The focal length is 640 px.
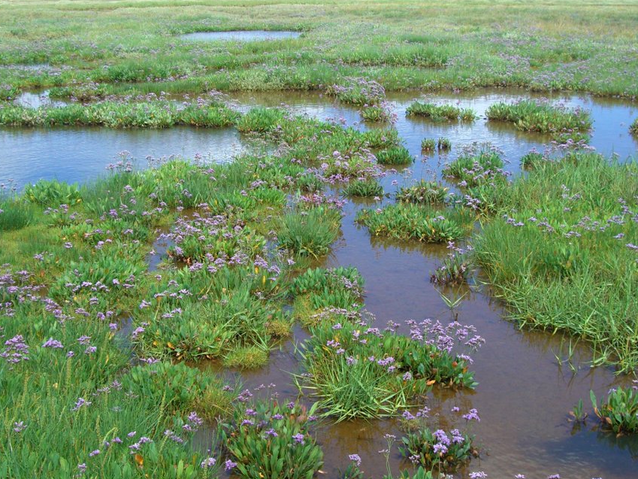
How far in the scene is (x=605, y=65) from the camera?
27379 millimetres

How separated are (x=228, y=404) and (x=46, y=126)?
15.3 metres

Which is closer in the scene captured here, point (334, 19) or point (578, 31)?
point (578, 31)

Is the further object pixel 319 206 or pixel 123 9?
pixel 123 9

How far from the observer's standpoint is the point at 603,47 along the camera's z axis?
3240 centimetres

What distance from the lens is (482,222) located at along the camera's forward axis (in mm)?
11181

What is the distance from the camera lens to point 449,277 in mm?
9214

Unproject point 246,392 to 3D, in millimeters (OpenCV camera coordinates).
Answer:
(-697, 1478, 6200)

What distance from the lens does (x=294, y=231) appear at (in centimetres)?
1012

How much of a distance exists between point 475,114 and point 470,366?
48.5 feet

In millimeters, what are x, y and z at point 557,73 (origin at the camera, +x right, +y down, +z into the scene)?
(9548, -6649, 25680)

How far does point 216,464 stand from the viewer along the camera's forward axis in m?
5.36

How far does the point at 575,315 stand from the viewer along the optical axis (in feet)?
25.4

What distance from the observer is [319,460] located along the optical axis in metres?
5.34

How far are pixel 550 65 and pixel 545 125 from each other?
1168 centimetres

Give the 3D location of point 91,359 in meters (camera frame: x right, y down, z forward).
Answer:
(-2.22, 1.17, 6.30)

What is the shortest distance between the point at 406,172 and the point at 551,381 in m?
7.23

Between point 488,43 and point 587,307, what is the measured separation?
28.8 meters

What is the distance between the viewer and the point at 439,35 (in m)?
36.5

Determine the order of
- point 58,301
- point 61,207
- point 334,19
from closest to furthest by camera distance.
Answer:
point 58,301
point 61,207
point 334,19

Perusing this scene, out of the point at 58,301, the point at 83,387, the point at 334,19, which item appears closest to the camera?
the point at 83,387

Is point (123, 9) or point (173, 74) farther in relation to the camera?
point (123, 9)

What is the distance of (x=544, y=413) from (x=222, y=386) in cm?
321
